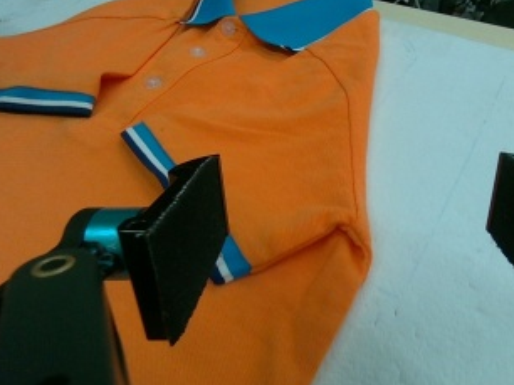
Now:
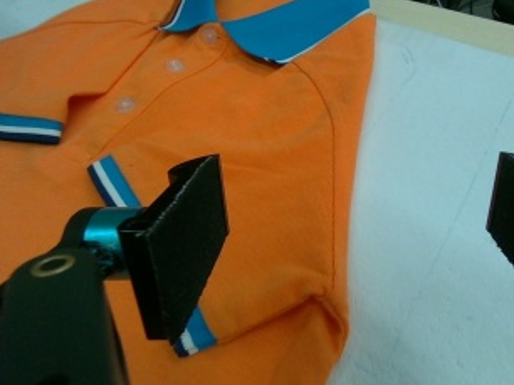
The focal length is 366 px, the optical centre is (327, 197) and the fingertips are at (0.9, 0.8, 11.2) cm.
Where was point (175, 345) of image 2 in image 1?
[213, 273]
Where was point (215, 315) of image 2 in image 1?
[249, 245]
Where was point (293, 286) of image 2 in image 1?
[320, 218]
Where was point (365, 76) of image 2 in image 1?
[373, 59]
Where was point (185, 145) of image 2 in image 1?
[211, 114]
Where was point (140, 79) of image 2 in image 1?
[166, 62]
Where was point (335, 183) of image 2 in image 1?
[352, 142]
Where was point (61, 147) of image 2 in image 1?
[93, 118]
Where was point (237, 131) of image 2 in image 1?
[258, 104]
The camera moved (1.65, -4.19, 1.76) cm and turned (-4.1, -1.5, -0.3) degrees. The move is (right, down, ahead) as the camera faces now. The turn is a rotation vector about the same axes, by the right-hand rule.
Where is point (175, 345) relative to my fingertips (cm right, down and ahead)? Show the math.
In image 1: (213, 273)
Lens distortion: small
Without the rotation = (213, 273) rotated by (4.1, 1.5, 0.3) degrees = (224, 245)
Shift in y = 245 - 345 = -100 px
Pixels from centre = 245 - 197 = 48 px
Depth = (focal length * move down - pixels from centre * move ahead) / shift = (366 * (-4.19) - 48 * 1.76) / (-100) = (-1533.54 - 84.48) / (-100) = -1618.02 / (-100) = 16.2 cm
Right of the camera = (x - centre x) * depth / focal length = (175 - 327) * 16.2 / 366 = -6.7 cm
Down from the camera = (y - centre y) * depth / focal length = (345 - 197) * 16.2 / 366 = 6.6 cm
From the fingertips = (right, down, depth) - fingertips = (-6.7, 6.6, 16.2) - (0.9, 0.8, 11.2) = (-7.6, 5.8, 5.0) cm
If I closed now, would that point be between the fingertips? no
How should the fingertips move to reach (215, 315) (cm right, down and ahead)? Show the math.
In image 1: (249, 245)
Lens distortion: small
Without the rotation = (249, 245) rotated by (4.1, 1.5, 0.3) degrees = (259, 218)
Shift in y = 218 - 315 = -97 px
Pixels from centre = 218 - 197 = 21 px
Depth = (focal length * move down - pixels from centre * move ahead) / shift = (366 * (-4.19) - 21 * 1.76) / (-97) = (-1533.54 - 36.96) / (-97) = -1570.5 / (-97) = 16.2 cm
Right of the camera = (x - centre x) * depth / focal length = (215 - 327) * 16.2 / 366 = -5.0 cm
Down from the camera = (y - centre y) * depth / focal length = (315 - 197) * 16.2 / 366 = 5.2 cm
From the fingertips = (right, down, depth) - fingertips = (-5.0, 5.2, 16.2) - (0.9, 0.8, 11.2) = (-5.9, 4.4, 5.0) cm
If I closed now, would that point be between the fingertips? no
